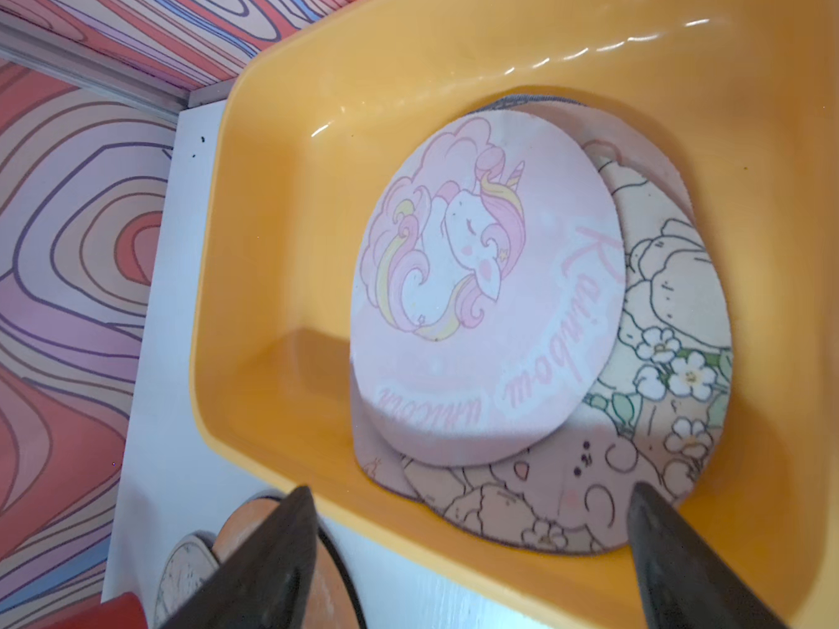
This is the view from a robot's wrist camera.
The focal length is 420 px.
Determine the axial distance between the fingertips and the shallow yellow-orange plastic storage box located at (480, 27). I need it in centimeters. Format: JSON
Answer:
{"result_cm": 20.5}
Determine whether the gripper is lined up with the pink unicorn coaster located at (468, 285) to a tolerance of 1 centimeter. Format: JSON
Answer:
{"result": false}
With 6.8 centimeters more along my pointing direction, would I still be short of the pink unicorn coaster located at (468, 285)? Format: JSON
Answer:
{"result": true}
